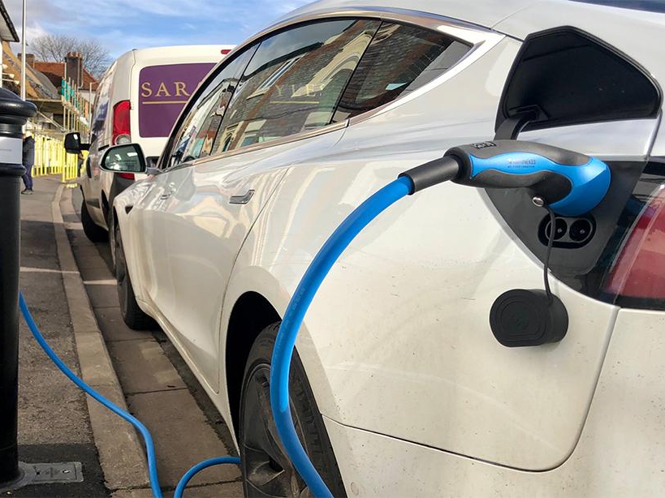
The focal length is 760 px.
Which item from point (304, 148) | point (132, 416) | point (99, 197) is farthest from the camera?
point (99, 197)

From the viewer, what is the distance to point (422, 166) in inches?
47.7

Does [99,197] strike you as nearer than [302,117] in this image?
No

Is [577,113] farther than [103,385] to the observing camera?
No

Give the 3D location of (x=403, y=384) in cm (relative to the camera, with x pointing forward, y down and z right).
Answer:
(143, 26, 13)

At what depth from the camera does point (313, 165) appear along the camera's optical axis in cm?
198

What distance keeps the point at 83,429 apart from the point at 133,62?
5386 mm

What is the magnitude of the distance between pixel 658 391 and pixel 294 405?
89cm

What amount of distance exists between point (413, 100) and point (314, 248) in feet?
1.41

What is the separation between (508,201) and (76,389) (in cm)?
296

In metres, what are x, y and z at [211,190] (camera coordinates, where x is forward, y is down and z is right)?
(2.84, -0.22, -0.46)

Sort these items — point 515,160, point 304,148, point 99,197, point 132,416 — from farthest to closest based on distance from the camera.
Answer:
1. point 99,197
2. point 132,416
3. point 304,148
4. point 515,160

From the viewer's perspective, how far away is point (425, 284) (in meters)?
1.39

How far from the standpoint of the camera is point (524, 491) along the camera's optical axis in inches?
48.4

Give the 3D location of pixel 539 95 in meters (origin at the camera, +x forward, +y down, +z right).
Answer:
(1.41, -0.28, 0.38)

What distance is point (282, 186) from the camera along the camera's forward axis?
2.10 m

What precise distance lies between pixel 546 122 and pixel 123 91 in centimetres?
696

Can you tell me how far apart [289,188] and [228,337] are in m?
0.59

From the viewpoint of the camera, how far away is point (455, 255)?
1352 millimetres

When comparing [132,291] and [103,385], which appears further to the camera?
[132,291]

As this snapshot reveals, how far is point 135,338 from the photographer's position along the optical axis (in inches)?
202

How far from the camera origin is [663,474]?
1.10 m

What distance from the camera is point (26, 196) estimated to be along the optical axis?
17.6 metres
